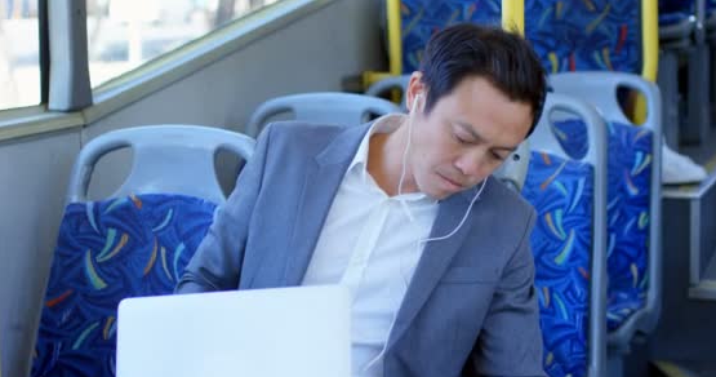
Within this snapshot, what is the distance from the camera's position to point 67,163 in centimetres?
233

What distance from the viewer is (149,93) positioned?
2.60m

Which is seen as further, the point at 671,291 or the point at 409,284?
the point at 671,291

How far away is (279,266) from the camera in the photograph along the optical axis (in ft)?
5.23

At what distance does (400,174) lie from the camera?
166 cm

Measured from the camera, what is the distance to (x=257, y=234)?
161 centimetres

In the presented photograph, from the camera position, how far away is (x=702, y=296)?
3506mm

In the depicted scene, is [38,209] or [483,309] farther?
[38,209]

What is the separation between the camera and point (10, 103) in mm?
2325

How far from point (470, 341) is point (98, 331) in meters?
0.84

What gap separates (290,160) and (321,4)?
199 cm

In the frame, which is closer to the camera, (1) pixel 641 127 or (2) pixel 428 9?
(1) pixel 641 127

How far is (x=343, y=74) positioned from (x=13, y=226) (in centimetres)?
175

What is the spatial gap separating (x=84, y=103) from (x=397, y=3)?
160 cm

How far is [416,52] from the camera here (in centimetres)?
379

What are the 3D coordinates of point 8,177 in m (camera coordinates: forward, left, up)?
(2.15, 0.70, 0.02)

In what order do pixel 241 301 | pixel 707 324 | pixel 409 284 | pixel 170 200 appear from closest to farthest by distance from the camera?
pixel 241 301 → pixel 409 284 → pixel 170 200 → pixel 707 324

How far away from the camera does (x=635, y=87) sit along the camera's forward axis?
2936 millimetres

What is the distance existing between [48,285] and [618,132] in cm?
159

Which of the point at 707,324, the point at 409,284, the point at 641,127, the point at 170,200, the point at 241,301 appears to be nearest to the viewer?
the point at 241,301

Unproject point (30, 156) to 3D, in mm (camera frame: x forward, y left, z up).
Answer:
(2216, 674, 65)

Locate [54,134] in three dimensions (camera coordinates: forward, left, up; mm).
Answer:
(2293, 645, 114)

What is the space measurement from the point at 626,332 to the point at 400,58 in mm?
1400
